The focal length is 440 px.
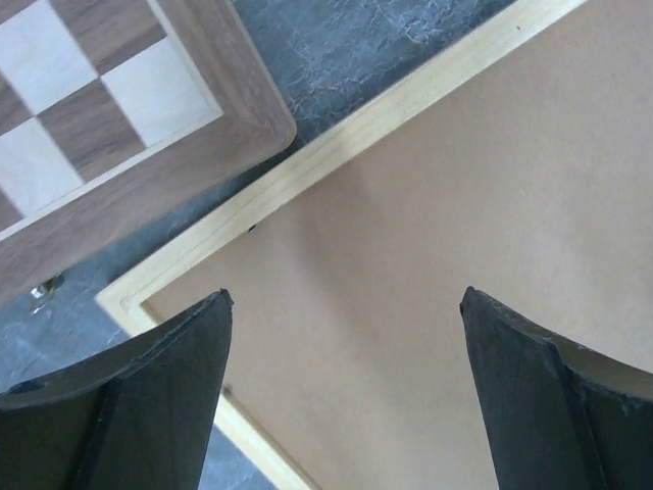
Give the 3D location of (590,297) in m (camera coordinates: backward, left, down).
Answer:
(-0.219, -0.136, 0.027)

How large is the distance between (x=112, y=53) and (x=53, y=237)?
0.080 m

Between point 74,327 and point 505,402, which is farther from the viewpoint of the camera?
point 74,327

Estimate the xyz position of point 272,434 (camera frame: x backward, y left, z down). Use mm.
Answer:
(-249, 30, 106)

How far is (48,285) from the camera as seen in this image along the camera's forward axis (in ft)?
0.699

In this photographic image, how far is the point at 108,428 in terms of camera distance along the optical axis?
0.075 m

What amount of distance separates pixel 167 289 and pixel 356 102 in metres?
0.125

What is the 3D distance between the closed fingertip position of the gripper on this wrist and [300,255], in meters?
0.068

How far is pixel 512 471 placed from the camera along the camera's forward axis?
0.338ft

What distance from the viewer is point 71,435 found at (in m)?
0.066

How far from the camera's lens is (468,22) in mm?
183

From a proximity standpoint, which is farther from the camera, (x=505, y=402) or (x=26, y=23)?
(x=26, y=23)

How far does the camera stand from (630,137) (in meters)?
0.192

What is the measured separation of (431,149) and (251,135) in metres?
0.079

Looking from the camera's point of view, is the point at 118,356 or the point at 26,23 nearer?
the point at 118,356

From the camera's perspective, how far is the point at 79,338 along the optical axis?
23.5 centimetres

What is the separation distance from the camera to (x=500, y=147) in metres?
0.195

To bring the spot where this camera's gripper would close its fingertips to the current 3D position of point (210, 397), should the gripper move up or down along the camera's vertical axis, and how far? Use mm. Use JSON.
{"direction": "down", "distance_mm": 24}

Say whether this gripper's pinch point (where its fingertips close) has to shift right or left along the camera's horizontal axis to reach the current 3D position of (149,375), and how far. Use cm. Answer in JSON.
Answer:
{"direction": "left", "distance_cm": 4.3}

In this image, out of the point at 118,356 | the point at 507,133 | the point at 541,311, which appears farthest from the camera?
the point at 541,311

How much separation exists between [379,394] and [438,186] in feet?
0.391

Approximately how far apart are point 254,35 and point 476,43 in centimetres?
9.2

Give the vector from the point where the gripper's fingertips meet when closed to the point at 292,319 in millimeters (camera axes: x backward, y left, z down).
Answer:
(-76, 24, 18)

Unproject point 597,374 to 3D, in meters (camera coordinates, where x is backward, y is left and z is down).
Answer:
(-0.077, -0.049, 0.024)

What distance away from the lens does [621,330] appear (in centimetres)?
22.4

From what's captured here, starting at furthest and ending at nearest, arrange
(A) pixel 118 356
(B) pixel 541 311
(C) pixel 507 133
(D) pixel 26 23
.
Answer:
(B) pixel 541 311 → (C) pixel 507 133 → (D) pixel 26 23 → (A) pixel 118 356
